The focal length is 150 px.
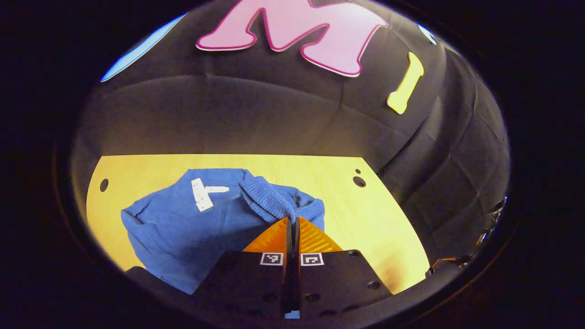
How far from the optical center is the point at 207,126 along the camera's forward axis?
0.30 m

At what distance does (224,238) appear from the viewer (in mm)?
197

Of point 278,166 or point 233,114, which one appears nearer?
point 233,114

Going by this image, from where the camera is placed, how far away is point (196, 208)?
227mm

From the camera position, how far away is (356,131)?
424 millimetres

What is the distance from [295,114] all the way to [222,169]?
0.756 ft

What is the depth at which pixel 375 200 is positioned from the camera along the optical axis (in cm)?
42.0

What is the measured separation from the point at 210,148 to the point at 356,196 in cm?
45.1

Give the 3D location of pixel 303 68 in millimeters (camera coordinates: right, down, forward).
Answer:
(23, -235, 237)

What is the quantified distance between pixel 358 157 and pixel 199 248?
62.9 cm

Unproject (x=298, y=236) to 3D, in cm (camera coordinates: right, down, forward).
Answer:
(0.5, 6.4, 10.8)

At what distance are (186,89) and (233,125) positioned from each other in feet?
0.53

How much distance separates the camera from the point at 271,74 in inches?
9.42

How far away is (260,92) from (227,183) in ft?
0.77

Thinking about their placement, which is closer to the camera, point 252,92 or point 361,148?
point 252,92

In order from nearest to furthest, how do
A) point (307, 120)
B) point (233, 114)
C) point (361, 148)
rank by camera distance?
1. point (233, 114)
2. point (307, 120)
3. point (361, 148)

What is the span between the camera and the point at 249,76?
23.2 centimetres

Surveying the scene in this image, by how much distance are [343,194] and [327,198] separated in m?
0.06

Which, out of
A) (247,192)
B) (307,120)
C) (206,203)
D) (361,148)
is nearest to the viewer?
(247,192)

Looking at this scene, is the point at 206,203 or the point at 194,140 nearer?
the point at 206,203

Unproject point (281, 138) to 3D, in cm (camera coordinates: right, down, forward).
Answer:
(-3.2, -9.3, 39.8)

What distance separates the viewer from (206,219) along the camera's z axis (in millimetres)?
217

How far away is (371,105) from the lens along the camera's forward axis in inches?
13.36
